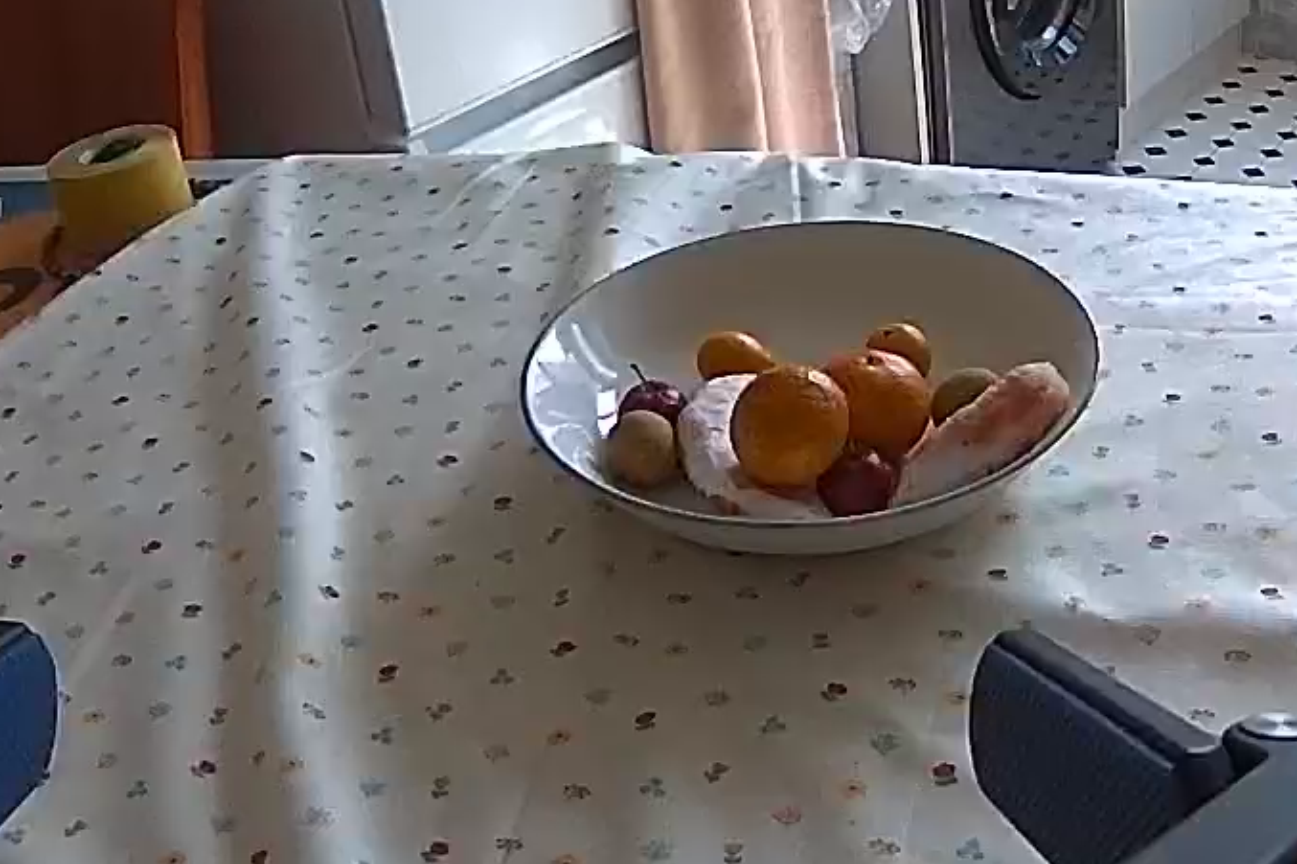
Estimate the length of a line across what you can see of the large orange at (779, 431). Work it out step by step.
True size ≈ 3.8 cm
Edges: (730, 431), (847, 431)
Apparent size = 847 − 730 = 117 px
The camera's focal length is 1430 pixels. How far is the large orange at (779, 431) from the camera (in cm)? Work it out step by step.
Distance = focal length × true size ÷ apparent size = 1430 × 3.8 ÷ 117 = 46.4 cm
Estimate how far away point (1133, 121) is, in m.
2.378
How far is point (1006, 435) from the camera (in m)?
0.434
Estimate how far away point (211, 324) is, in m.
0.680
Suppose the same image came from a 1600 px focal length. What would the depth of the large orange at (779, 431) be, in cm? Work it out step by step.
Distance = focal length × true size ÷ apparent size = 1600 × 3.8 ÷ 117 = 52.0 cm
